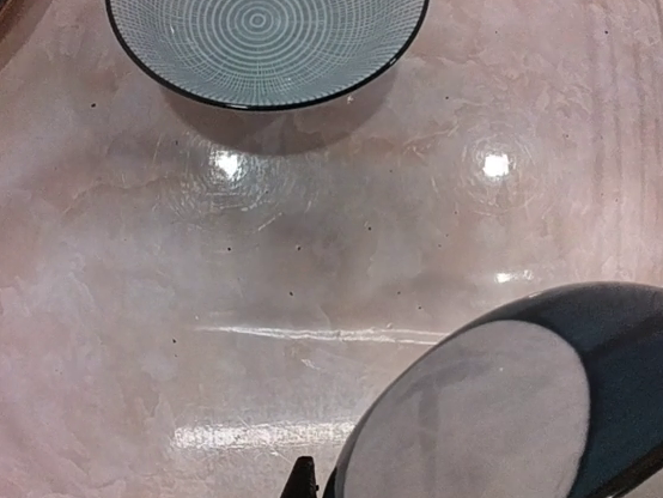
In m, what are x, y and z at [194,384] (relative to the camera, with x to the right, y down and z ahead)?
(-0.064, 0.063, 0.184)

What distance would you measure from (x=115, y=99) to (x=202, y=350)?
122 millimetres

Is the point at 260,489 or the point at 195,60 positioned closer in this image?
the point at 195,60

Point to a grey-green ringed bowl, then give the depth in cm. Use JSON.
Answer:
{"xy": [267, 29], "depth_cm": 16.5}

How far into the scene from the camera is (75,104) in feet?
0.54

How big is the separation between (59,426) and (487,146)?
10.31 inches

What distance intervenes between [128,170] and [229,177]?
46mm

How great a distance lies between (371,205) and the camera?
0.624 ft

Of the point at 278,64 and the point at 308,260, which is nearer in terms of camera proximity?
the point at 278,64

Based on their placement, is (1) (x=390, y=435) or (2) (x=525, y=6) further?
(2) (x=525, y=6)

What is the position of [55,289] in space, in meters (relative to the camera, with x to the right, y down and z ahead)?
(-0.130, 0.018, 0.170)

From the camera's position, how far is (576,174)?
0.680 ft

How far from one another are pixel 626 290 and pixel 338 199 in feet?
0.45

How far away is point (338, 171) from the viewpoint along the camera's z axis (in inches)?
7.35

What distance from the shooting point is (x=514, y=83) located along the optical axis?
197 millimetres

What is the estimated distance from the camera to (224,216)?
18.0cm

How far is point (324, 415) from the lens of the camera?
195mm

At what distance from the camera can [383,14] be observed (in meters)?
0.14
